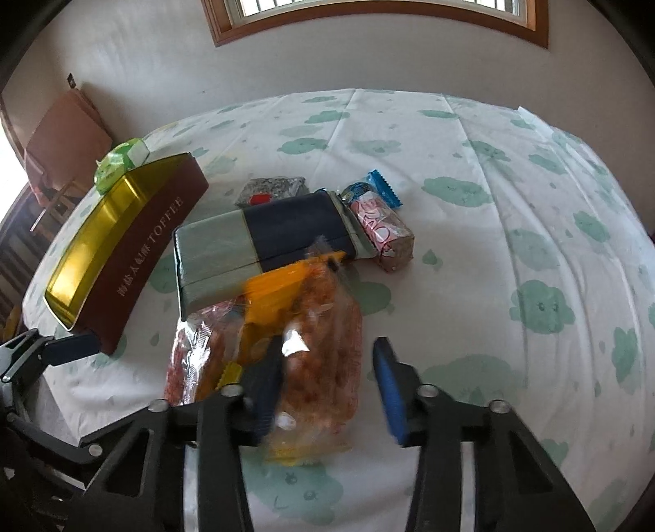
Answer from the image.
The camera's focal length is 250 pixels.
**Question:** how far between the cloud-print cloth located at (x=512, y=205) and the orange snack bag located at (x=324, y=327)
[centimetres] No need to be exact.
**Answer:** Estimated: 22 centimetres.

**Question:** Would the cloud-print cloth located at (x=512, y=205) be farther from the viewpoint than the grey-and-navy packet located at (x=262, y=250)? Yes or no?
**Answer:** Yes

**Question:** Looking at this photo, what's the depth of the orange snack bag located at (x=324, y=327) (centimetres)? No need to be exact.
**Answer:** Its depth is about 11 centimetres.

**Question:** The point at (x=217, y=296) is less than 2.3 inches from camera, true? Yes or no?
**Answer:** No

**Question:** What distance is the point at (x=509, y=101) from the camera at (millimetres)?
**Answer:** It's about 691 millimetres away.

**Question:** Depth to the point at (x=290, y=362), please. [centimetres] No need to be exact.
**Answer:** Its depth is about 10 centimetres.

